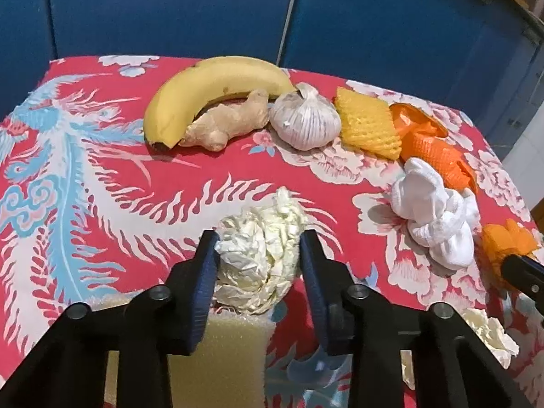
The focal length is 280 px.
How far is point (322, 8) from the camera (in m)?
0.40
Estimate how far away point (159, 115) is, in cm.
17.8
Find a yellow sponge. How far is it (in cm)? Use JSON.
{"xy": [366, 119], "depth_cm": 23.4}
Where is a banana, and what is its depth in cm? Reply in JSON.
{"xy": [221, 78], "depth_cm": 22.4}
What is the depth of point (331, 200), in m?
0.19
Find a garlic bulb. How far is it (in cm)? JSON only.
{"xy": [305, 119], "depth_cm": 19.7}
